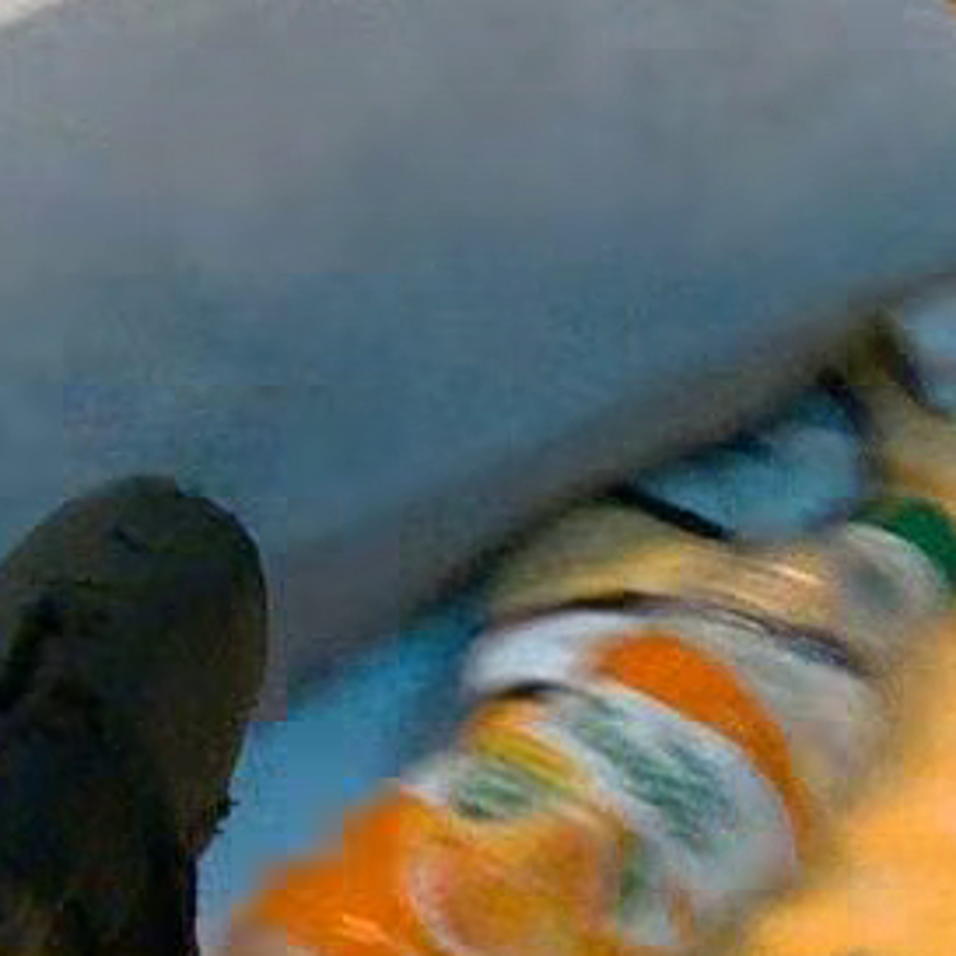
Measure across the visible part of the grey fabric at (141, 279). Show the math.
Physical size ~ 16.5 cm
Edges: (14, 30), (331, 651)
Size in the image = sqrt((331 - 14)**2 + (651 - 30)**2) = 697 px
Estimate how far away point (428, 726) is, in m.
0.35
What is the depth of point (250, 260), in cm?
28.6
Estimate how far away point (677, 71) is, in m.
0.32
